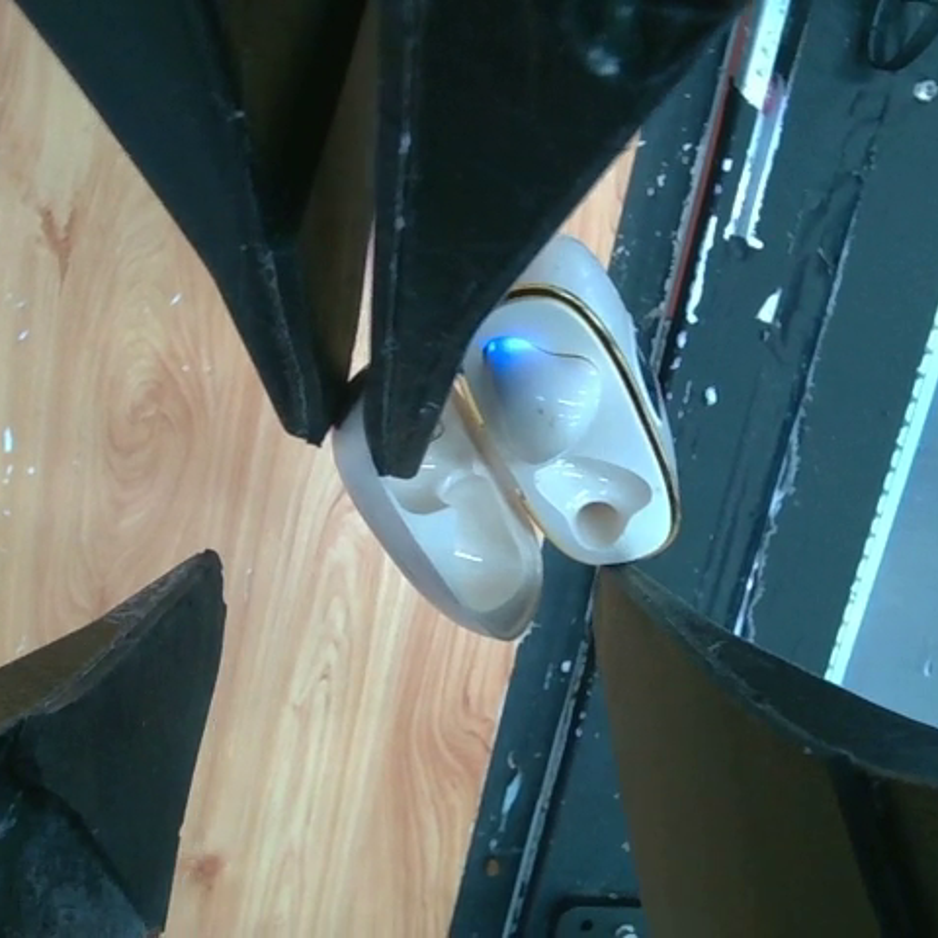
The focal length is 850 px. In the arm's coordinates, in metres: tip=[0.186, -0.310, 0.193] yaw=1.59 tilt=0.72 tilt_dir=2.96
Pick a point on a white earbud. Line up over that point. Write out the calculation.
White earbud: pixel (548, 385)
Spot straight below the gripper: (407, 575)
Error right in the image ≈ 0.013 m
Error up in the image ≈ 0.036 m
Image right, in the arm's axes = (cos(yaw), sin(yaw)) = (cos(1.59), sin(1.59)) = (-0.019, 1.000)
Image up, in the arm's axes = (-sin(yaw), cos(yaw)) = (-1.000, -0.019)
Move = error right × image right + error up × image up = 0.013 × (-0.019, 1.000) + 0.036 × (-1.000, -0.019) = (-0.036, 0.012) m
New position = tip + move = (0.186, -0.310) + (-0.036, 0.012) = (0.150, -0.298) m
Length of the move = √((-0.036)² + 0.012²) = 0.038 m
Already lined up (within 0.02 m)? 0.038 ≥ 0.02, so no
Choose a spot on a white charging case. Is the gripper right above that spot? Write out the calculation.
White charging case: pixel (548, 458)
Spot straight below the gripper: (407, 575)
Error right in the image ≈ 0.015 m
Error up in the image ≈ 0.026 m
Image right, in the arm's axes = (cos(yaw), sin(yaw)) = (cos(1.59), sin(1.59)) = (-0.019, 1.000)
Image up, in the arm's axes = (-sin(yaw), cos(yaw)) = (-1.000, -0.019)
Move = error right × image right + error up × image up = 0.015 × (-0.019, 1.000) + 0.026 × (-1.000, -0.019) = (-0.026, 0.015) m
New position = tip + move = (0.186, -0.310) + (-0.026, 0.015) = (0.160, -0.295) m
Length of the move = √((-0.026)² + 0.015²) = 0.030 m
Lined up (within 0.02 m)? 0.030 ≥ 0.02, so no
